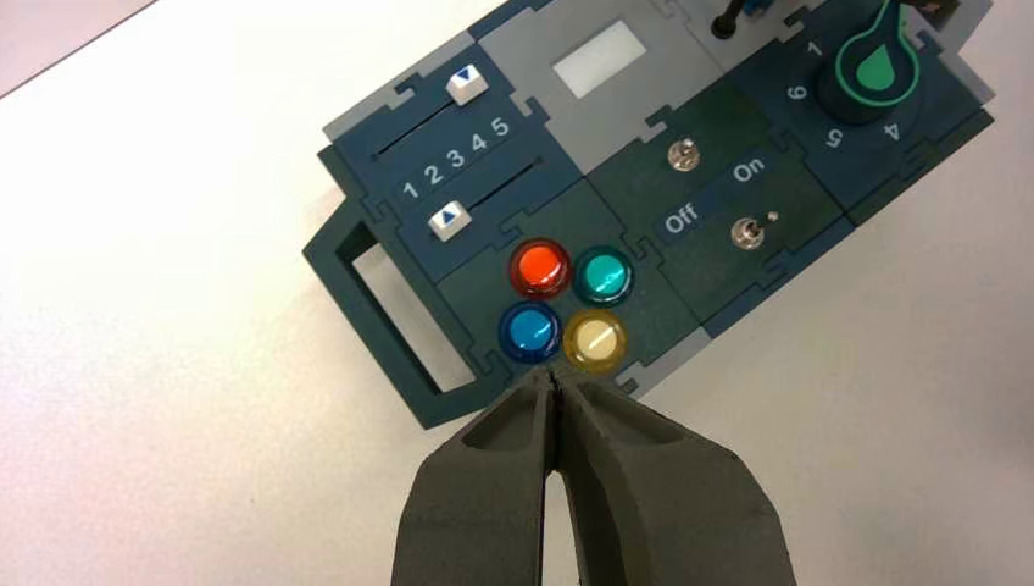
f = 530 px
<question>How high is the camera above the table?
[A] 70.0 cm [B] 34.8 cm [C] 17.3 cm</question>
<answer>[B] 34.8 cm</answer>
